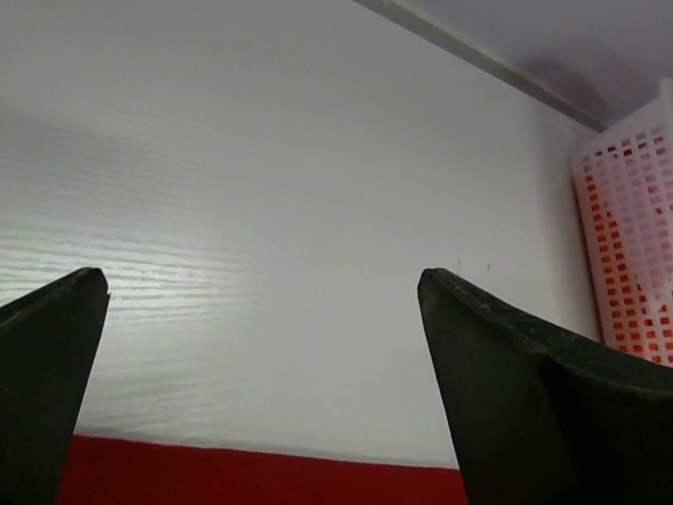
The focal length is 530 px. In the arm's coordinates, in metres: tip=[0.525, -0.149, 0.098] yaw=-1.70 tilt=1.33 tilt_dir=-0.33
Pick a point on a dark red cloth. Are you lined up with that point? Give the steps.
Dark red cloth: at (125, 489)
Spot straight below the gripper: (132, 320)
Error right in the image ≈ 0.003 m
Error up in the image ≈ -0.060 m
Image right, in the arm's axes = (cos(yaw), sin(yaw)) = (cos(-1.70), sin(-1.70)) = (-0.129, -0.992)
Image up, in the arm's axes = (-sin(yaw), cos(yaw)) = (0.992, -0.129)
Move = error right * image right + error up * image up = 0.003 * (-0.129, -0.992) + (-0.060) * (0.992, -0.129) = (-0.060, 0.005) m
New position = tip + move = (0.525, -0.149) + (-0.060, 0.005) = (0.465, -0.144) m
Distance to move = sqrt((-0.060)^2 + 0.005^2) = 0.060 m
Lined up (within 0.02 m)? 0.060 >= 0.02, so no
